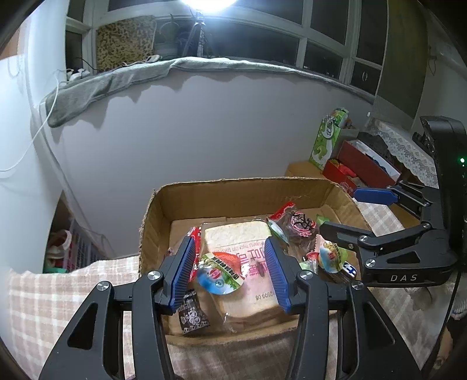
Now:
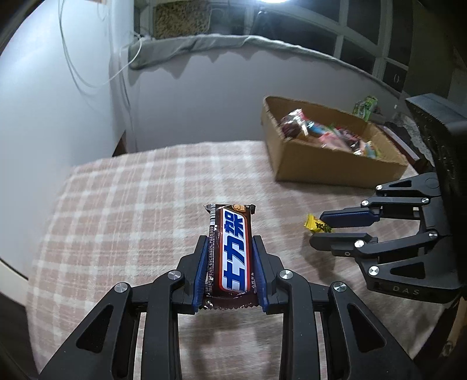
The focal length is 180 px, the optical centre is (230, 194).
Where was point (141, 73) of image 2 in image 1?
[63, 128]
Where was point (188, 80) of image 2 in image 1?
[111, 129]
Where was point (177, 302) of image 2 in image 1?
on the gripper
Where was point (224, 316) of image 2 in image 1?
out of view
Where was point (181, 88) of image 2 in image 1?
[105, 139]
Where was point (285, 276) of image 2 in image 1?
on the gripper
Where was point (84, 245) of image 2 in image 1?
out of view
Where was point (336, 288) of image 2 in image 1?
on the gripper
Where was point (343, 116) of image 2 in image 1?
[295, 184]
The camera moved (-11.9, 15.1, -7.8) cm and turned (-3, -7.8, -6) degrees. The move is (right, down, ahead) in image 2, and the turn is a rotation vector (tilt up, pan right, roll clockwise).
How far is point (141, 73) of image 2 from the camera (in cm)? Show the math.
Same point in image 1: (63, 128)
Lens distortion: too large to triangulate
Depth by eye ≈ 45.6 cm
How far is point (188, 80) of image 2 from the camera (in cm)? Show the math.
Same point in image 1: (111, 129)
Lens distortion: too large to triangulate
Depth by eye ≈ 52.3 cm
